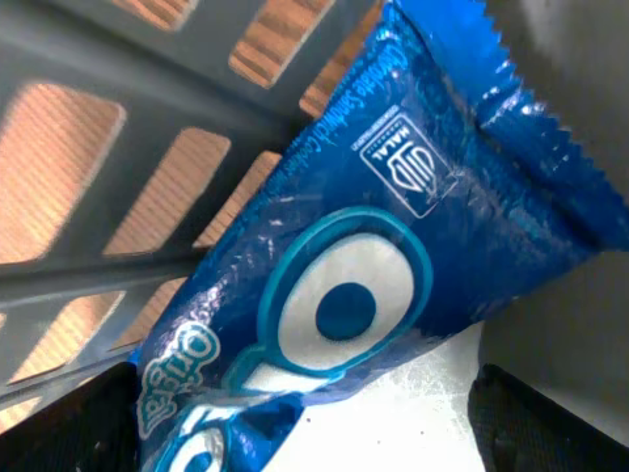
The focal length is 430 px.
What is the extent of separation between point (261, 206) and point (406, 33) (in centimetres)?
3.6

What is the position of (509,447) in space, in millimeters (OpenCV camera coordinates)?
(37, 40, 81)

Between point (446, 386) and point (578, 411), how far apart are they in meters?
0.028

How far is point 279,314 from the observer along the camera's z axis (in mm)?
72

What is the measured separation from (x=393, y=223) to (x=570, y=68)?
56 mm

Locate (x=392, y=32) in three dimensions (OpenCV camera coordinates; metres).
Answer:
(0.012, -0.032, 0.068)

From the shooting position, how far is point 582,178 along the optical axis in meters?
0.072

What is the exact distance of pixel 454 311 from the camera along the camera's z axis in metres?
0.081

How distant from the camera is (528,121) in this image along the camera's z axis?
70 millimetres

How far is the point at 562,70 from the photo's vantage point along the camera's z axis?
0.090m

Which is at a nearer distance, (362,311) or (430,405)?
(362,311)

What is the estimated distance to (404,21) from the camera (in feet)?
0.225

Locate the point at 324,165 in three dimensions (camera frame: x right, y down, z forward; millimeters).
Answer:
(2, -11, 68)

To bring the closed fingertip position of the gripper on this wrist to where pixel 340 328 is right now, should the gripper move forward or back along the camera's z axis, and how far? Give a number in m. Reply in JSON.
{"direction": "back", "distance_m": 0.020}

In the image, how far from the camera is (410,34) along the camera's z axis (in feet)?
0.225

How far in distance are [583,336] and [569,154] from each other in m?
0.046

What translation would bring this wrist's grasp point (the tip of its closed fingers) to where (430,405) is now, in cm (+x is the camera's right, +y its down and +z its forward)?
(3.2, 0.8, 1.1)

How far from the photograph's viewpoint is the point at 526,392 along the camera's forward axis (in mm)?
79

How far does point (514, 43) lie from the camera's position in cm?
9.3

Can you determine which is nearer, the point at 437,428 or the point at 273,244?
the point at 273,244

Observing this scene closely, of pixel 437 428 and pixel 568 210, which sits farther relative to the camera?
pixel 437 428

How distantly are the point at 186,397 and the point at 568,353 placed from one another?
82 millimetres

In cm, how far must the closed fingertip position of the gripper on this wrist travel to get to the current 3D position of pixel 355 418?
2.7

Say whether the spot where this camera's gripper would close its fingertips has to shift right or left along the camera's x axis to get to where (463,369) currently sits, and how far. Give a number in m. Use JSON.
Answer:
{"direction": "right", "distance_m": 0.039}
